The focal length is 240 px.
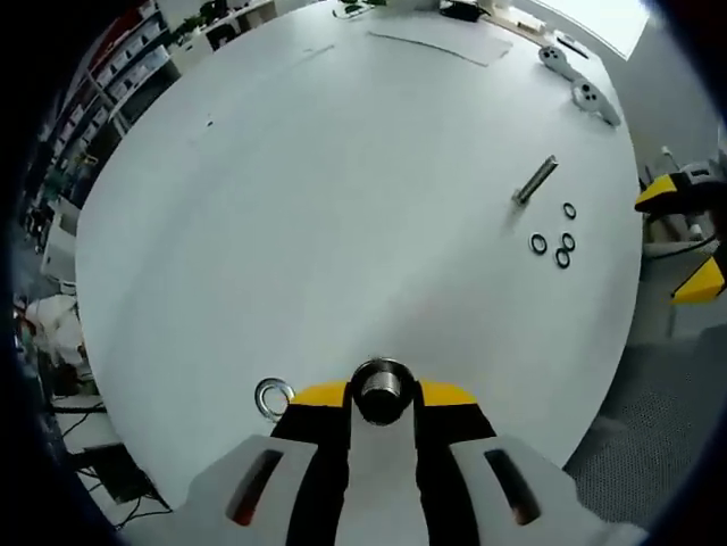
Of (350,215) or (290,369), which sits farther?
(350,215)

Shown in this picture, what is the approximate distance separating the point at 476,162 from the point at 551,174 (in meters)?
0.091

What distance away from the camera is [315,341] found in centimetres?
16.1

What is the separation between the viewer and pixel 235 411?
5.87 inches

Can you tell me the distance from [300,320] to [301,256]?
48 mm

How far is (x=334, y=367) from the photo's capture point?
0.156 meters

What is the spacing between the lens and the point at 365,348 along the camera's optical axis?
0.159m

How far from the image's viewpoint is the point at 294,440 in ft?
0.192

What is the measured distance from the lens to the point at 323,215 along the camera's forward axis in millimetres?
183

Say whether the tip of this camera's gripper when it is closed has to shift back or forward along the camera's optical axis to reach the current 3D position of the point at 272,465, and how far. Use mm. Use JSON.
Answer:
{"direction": "back", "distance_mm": 77}

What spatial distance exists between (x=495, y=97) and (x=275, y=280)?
0.332m

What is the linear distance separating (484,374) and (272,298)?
0.166 m

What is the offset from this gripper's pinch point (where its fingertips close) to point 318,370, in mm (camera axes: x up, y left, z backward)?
(-15, 40, -32)

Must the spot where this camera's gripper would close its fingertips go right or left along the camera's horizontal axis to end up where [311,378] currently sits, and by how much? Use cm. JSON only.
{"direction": "left", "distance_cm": 4.5}

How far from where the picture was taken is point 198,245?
18.5cm

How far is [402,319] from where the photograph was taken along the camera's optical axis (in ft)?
0.533

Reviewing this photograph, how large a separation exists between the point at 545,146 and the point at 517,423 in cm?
28.5

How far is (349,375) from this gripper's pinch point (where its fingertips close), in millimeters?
39

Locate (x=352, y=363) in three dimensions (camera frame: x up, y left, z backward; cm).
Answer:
(-5.9, 1.8, -15.7)

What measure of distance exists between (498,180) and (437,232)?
0.274 feet

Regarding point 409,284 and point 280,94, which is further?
point 280,94

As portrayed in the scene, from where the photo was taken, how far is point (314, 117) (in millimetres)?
215

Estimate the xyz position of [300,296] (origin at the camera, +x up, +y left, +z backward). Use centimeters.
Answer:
(-1.4, 5.7, -16.9)

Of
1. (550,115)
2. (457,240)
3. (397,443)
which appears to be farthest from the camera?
(550,115)

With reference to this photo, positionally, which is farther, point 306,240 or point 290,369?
point 306,240

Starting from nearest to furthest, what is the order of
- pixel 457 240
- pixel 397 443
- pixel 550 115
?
pixel 397 443 → pixel 457 240 → pixel 550 115

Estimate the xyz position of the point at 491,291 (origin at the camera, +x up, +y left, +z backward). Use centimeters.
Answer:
(-1.1, -8.3, -16.4)
